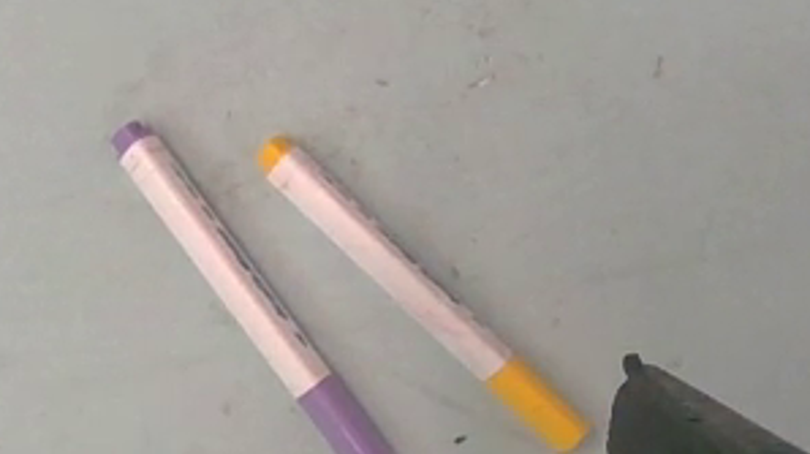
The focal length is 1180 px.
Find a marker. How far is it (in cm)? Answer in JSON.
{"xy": [297, 178], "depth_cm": 33.7}
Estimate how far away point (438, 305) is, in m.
0.33
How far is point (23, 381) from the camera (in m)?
0.34
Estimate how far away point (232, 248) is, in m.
0.34
